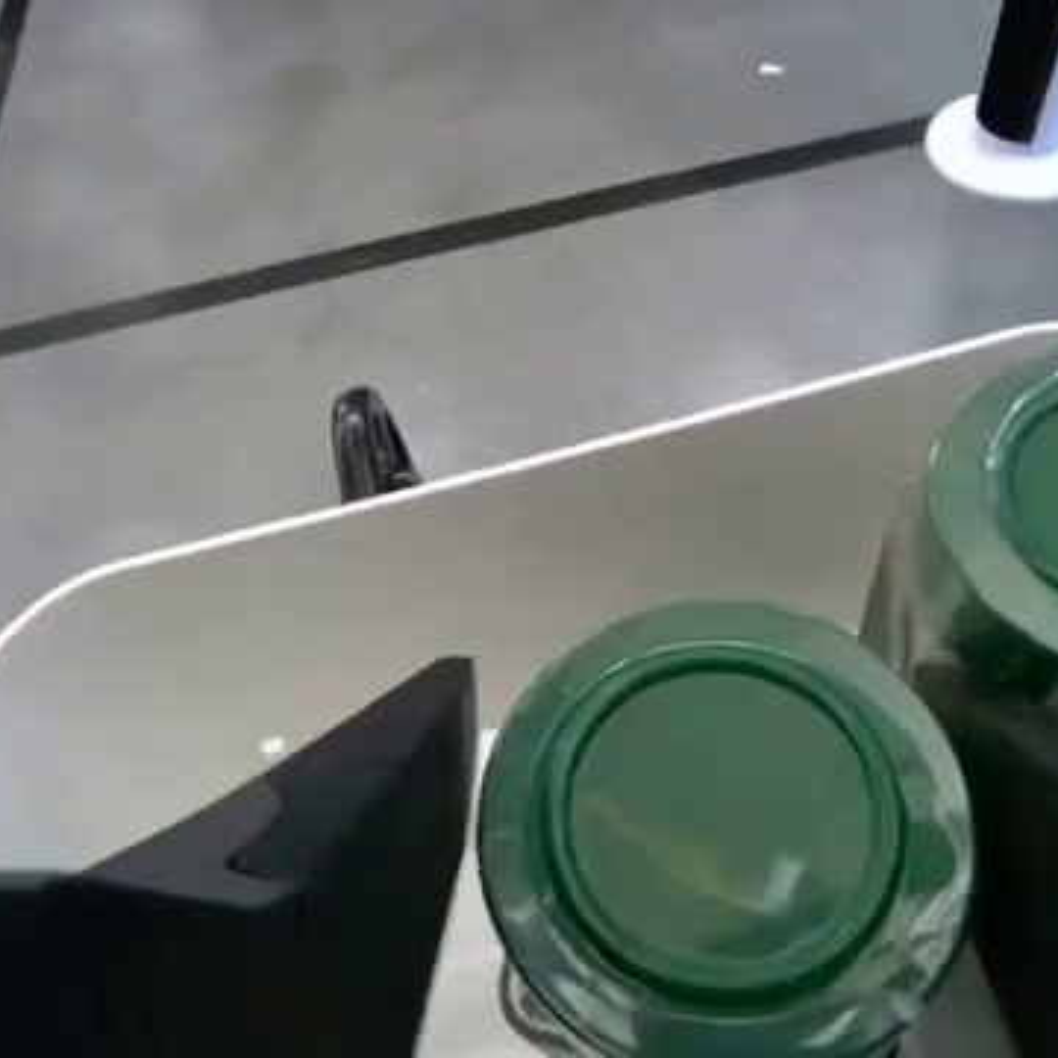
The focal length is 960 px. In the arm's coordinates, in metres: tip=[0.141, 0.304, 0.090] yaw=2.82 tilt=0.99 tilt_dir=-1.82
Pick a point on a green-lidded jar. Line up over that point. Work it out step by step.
Green-lidded jar: pixel (724, 800)
Going straight down, the gripper lands at: (672, 704)
Error right in the image: about 0.005 m
Error up in the image: about -0.021 m
Image right, in the arm's axes = (cos(yaw), sin(yaw)) = (cos(2.82), sin(2.82)) = (-0.949, 0.316)
Image up, in the arm's axes = (-sin(yaw), cos(yaw)) = (-0.316, -0.949)
Move = error right * image right + error up * image up = 0.005 * (-0.949, 0.316) + (-0.021) * (-0.316, -0.949) = (0.002, 0.022) m
Target = tip + move = (0.141, 0.304) + (0.002, 0.022) = (0.143, 0.326) m
Distance to move = sqrt(0.002^2 + 0.022^2) = 0.022 m
Lined up before moving (within 0.02 m)? 0.022 >= 0.02, so no
